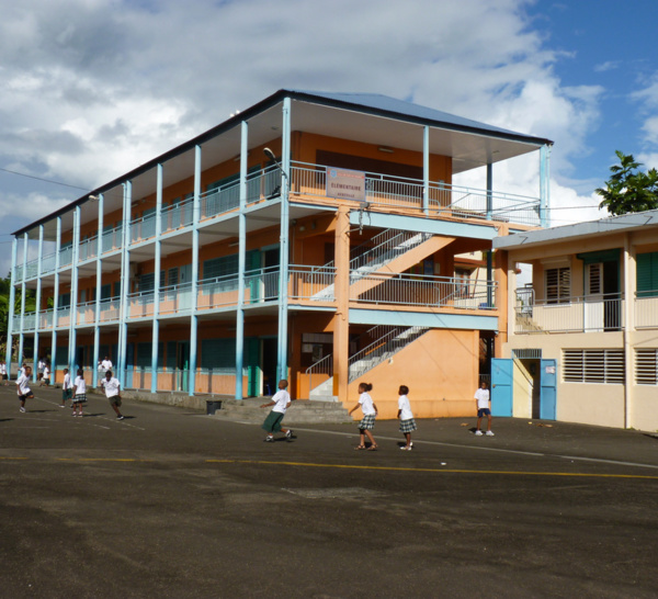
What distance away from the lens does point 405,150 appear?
3041 centimetres

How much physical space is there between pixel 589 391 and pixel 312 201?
10.6 metres

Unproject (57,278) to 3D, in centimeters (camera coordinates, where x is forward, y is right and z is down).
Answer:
(4547, -1584, -125)

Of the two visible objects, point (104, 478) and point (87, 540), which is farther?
point (104, 478)

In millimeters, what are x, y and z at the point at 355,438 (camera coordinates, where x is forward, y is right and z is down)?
(18844, 650, 3356)

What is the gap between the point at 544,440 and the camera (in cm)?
1934

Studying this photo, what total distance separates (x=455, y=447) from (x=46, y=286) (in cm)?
4336

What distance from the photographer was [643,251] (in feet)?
76.3

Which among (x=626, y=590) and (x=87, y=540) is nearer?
(x=626, y=590)

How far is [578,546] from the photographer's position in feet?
24.6

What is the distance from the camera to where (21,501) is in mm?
9164

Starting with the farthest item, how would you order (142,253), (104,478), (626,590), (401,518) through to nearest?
(142,253) > (104,478) > (401,518) > (626,590)

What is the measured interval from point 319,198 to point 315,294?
125 inches

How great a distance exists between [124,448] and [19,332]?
38.9m

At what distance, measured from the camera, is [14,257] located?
52.2m

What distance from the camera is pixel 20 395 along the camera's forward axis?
24469 mm

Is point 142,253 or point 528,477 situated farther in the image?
point 142,253

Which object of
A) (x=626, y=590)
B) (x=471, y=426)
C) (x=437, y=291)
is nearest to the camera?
(x=626, y=590)

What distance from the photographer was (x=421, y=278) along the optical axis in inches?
1159

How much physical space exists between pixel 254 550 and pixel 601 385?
61.9 feet

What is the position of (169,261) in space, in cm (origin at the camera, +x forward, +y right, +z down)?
(3725, -763, -181)

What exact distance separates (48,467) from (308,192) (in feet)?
55.0

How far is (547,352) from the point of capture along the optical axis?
25781mm
